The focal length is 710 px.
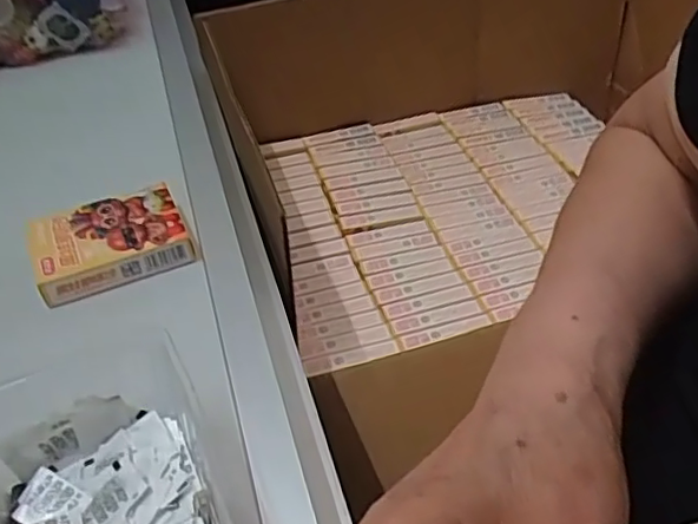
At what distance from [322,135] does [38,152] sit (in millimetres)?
306

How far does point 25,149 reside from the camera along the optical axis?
71.9 centimetres

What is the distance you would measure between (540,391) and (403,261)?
0.50m

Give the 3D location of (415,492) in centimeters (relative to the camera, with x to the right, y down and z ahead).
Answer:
(1.8, 6.2, 19.0)

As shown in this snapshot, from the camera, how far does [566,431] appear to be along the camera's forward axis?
0.651 feet

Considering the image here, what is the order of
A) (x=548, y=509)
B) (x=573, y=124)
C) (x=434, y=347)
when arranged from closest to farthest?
1. (x=548, y=509)
2. (x=434, y=347)
3. (x=573, y=124)

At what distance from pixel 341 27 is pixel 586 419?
0.73 meters

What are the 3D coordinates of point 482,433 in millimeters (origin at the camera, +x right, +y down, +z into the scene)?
(39, 49, 201)

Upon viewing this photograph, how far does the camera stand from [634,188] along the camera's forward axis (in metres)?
0.33

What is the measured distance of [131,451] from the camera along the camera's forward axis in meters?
0.33

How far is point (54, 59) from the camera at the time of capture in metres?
0.67

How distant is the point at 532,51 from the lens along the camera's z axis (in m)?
0.86

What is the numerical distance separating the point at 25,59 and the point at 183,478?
0.50 metres

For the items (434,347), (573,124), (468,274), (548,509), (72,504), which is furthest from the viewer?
(573,124)

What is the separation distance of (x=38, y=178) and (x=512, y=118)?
559 millimetres

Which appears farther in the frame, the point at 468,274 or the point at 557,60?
the point at 557,60

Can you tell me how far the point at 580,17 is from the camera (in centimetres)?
85.3

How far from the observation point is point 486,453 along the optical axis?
0.640 ft

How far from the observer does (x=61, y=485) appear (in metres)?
0.33

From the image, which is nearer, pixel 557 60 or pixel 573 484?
pixel 573 484

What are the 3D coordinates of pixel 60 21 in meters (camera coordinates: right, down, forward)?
(-0.254, -0.212, 0.639)

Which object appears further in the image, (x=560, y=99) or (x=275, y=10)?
(x=560, y=99)

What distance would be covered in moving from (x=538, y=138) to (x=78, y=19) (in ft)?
1.72
